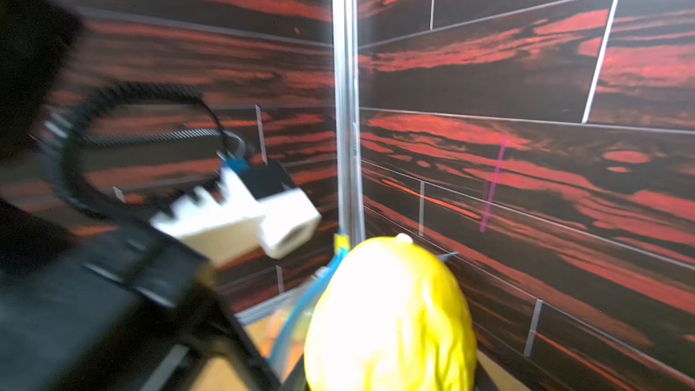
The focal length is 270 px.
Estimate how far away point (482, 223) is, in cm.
42.0
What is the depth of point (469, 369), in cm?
7.4
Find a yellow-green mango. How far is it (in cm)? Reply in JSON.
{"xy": [390, 338], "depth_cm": 6.9}
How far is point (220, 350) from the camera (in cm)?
10.6
